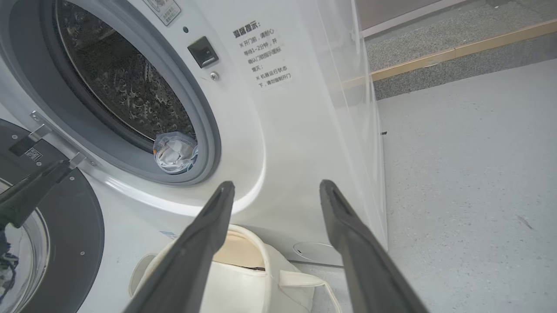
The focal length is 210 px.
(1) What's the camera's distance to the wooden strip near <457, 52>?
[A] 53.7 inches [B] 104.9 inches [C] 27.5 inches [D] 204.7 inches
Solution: [C] 27.5 inches
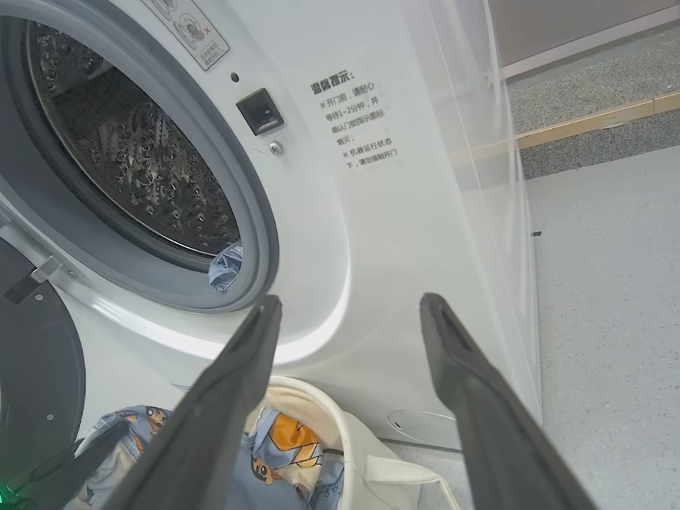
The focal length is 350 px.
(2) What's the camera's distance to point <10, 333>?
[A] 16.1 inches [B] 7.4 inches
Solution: [A] 16.1 inches
